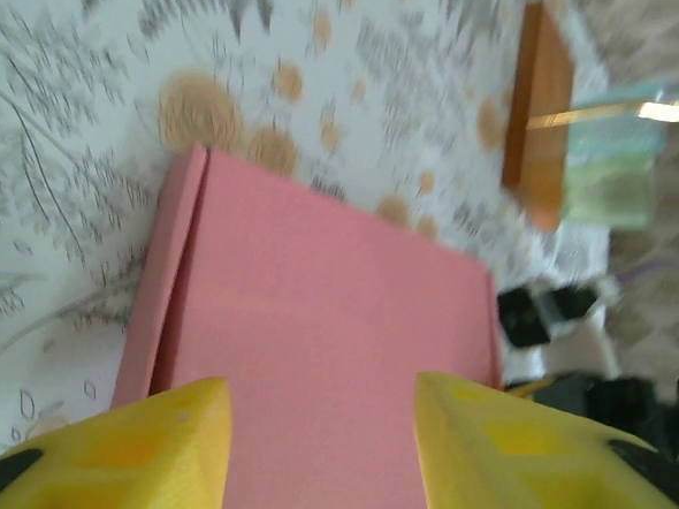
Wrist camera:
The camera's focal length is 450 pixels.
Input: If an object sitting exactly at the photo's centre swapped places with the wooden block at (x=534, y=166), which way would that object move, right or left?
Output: Right.
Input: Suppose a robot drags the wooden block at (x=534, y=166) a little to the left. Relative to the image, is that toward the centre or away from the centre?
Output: Toward the centre.
